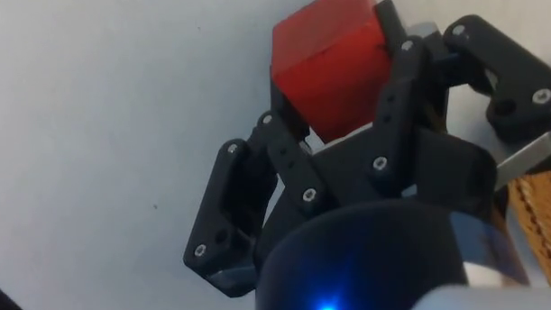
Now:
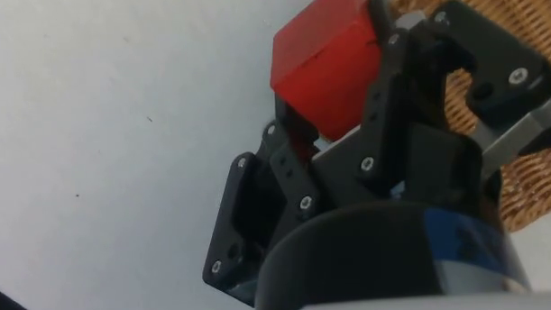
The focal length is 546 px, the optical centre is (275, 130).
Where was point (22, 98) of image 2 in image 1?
[139, 91]
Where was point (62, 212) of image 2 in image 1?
[128, 221]
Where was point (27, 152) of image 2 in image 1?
[116, 151]
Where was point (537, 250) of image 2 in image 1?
out of view
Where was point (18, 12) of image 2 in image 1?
out of view
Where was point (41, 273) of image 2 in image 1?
[71, 284]
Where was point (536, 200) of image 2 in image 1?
out of view
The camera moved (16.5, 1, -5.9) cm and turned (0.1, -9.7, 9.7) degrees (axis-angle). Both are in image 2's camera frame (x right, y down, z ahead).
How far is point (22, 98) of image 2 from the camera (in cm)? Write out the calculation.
Match in image 1: (139, 91)
Lens distortion: small
Without the rotation = (139, 91) rotated by (-0.1, 9.7, -9.7) degrees = (229, 108)
Parallax in x = 229 - 22 = 207 px
Pixels from centre = 229 - 275 = -46 px
Depth = (focal length * move right - pixels from centre * move ahead) / parallax = (546 * 16.5 - (-46) * (-5.9)) / 207 = (9009 - 271.4) / 207 = 8737.6 / 207 = 42.2 cm
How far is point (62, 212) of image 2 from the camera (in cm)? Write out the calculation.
Match in image 1: (128, 221)
Lens distortion: small
Without the rotation = (128, 221) rotated by (-0.1, 9.7, -9.7) degrees = (240, 235)
Parallax in x = 240 - 62 = 178 px
Pixels from centre = 240 - 275 = -35 px
Depth = (focal length * move right - pixels from centre * move ahead) / parallax = (546 * 16.5 - (-35) * (-5.9)) / 178 = (9009 - 206.5) / 178 = 8802.5 / 178 = 49.5 cm
